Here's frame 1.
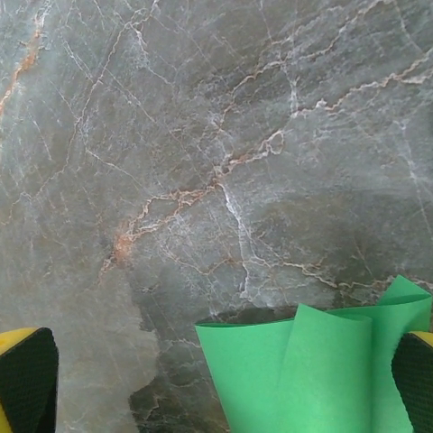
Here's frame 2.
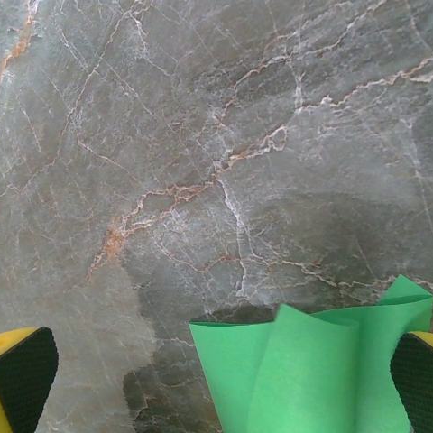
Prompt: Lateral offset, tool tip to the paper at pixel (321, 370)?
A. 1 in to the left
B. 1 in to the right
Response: B

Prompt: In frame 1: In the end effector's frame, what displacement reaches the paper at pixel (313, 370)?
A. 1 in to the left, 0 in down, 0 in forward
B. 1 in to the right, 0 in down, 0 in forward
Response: B

